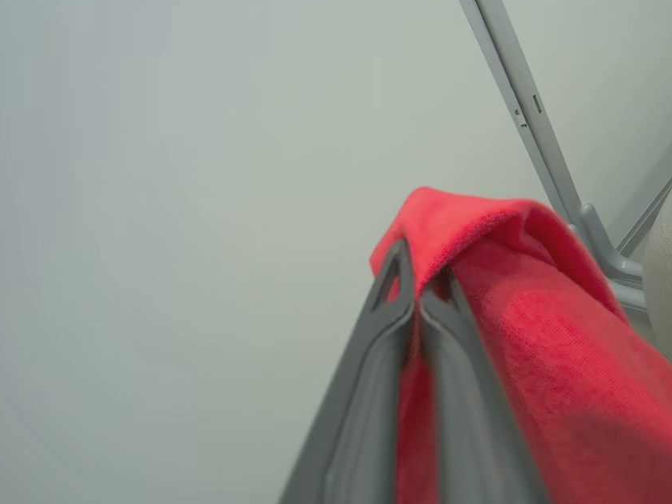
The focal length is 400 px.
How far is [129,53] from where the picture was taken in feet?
1.226

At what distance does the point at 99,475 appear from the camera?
1.416 feet

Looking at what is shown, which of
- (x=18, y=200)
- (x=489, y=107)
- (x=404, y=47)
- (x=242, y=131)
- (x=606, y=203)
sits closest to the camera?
(x=18, y=200)

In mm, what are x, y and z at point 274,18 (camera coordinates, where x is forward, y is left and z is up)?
(421, 65, 249)

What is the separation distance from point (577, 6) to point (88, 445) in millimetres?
929

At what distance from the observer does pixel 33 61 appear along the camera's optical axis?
1.136 ft

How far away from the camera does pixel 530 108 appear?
0.612 meters

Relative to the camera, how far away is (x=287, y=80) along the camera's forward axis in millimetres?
439

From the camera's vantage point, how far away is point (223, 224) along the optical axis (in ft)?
1.438

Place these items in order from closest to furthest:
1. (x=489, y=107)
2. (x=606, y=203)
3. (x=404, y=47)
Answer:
(x=404, y=47) → (x=489, y=107) → (x=606, y=203)

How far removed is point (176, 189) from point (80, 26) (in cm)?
15.6

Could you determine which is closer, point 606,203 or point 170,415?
point 170,415

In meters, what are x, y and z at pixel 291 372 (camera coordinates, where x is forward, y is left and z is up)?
(0.502, 0.052, -0.146)

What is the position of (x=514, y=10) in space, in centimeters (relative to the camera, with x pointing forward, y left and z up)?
(56.5, -27.8, 38.3)

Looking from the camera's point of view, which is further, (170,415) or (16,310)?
(170,415)

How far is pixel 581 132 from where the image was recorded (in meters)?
0.663

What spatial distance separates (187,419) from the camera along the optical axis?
18.08 inches

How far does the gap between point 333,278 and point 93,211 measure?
25.4 cm

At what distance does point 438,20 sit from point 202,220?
408 mm

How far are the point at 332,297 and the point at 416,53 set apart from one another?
342 mm

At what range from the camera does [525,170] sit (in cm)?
62.2

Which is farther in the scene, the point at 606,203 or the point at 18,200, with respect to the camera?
the point at 606,203

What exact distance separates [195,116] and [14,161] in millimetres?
148
